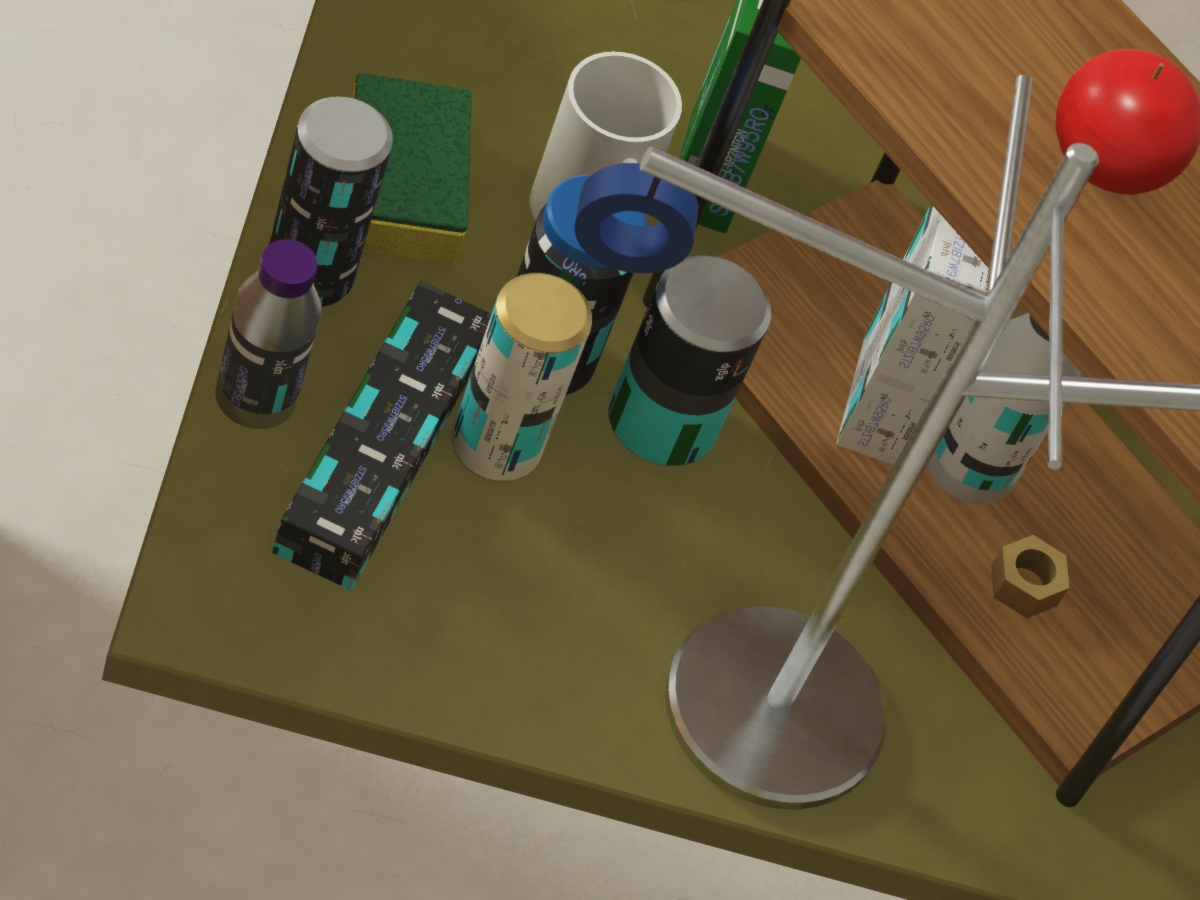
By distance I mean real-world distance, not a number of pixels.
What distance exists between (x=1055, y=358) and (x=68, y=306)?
174.0 cm

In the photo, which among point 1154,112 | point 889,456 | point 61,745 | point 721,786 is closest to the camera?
point 1154,112

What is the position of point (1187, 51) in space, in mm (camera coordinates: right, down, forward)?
(644, -437, 3439)

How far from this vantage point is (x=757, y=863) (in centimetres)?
273.5

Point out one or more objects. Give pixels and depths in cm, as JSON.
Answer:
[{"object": "bottle", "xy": [270, 338], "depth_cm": 169.7}]

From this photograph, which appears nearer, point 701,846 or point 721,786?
point 721,786

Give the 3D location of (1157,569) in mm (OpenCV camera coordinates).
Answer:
(326, 70, 1837)

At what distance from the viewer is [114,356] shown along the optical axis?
2879mm

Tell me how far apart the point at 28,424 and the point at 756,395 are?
1.15 metres

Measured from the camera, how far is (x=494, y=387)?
171.7 centimetres

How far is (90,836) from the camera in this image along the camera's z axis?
2.60 metres

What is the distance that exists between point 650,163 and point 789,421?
46.6 cm

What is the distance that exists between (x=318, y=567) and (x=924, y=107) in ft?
1.35

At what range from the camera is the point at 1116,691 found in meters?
1.78

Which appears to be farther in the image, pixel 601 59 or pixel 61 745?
pixel 61 745

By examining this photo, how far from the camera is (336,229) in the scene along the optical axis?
5.774ft

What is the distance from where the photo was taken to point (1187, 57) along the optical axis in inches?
135.20

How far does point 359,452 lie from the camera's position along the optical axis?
1.73m
